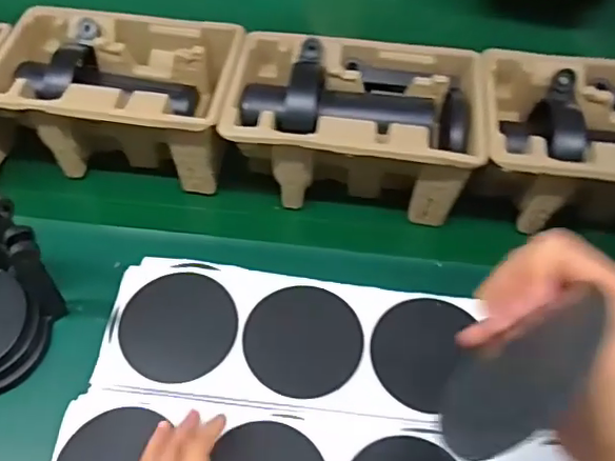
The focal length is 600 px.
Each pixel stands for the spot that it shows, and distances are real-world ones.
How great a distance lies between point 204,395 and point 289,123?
0.788ft

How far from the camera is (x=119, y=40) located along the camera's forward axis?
1.921ft

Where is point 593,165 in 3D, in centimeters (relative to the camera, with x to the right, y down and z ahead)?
(23.0, -5.2, 49.8)

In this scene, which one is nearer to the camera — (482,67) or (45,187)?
(482,67)

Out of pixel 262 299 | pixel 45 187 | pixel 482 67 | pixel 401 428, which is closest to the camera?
pixel 401 428

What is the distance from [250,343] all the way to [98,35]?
343 millimetres

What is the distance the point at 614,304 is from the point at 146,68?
485mm

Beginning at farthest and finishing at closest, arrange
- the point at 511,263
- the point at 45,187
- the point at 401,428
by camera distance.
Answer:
the point at 45,187 > the point at 401,428 > the point at 511,263

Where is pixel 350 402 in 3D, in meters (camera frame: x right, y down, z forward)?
(0.031, 0.130, 0.447)

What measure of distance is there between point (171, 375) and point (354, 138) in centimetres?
24.4

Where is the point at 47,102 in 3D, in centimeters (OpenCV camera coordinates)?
(-23.0, -11.2, 51.5)

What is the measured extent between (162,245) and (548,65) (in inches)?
15.42

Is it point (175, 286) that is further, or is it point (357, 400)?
point (175, 286)

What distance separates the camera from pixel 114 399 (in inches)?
17.62

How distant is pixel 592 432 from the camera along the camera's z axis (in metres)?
0.287

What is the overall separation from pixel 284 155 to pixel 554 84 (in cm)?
24.9

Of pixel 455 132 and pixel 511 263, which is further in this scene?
pixel 455 132

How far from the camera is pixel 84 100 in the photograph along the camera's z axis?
51.6 cm

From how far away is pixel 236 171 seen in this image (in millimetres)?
623

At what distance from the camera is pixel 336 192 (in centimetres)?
60.3

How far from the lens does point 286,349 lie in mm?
467

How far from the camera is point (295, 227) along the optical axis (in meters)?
0.618

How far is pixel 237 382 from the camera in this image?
0.451 meters
